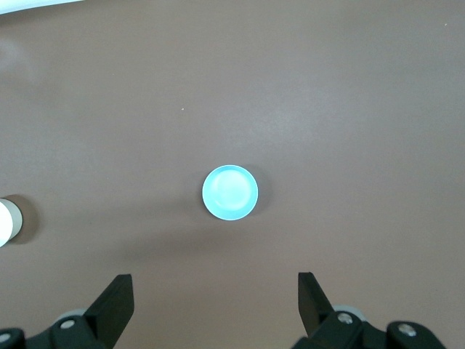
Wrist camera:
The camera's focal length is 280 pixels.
Width-wise, the blue bowl @ <229, 191> comes in at 12.6 centimeters.
The camera's distance to the white bowl @ <6, 222> comes out to 61.4 centimeters.
The blue bowl @ <229, 191> sits 64.4 centimeters from the camera.
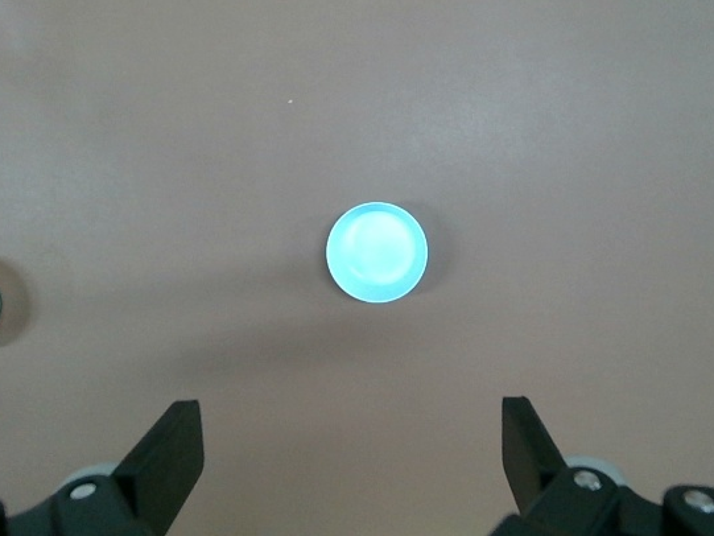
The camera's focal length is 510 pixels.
The camera's distance to the blue bowl @ <376, 251> comes out to 64.5 centimeters.
